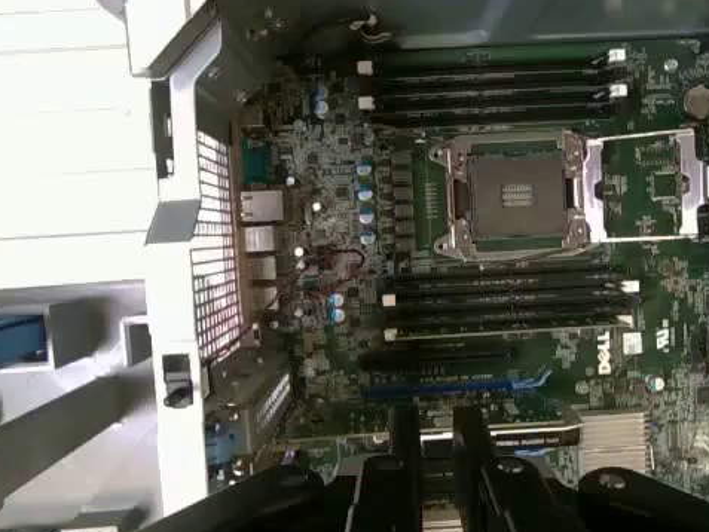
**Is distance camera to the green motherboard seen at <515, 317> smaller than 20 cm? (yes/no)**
No

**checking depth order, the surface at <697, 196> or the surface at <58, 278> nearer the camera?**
The surface at <697, 196>

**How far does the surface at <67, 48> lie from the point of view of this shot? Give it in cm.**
38.5 cm

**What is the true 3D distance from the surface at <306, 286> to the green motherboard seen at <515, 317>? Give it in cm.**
12.7 cm

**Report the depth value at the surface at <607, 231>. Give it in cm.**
34.8 cm

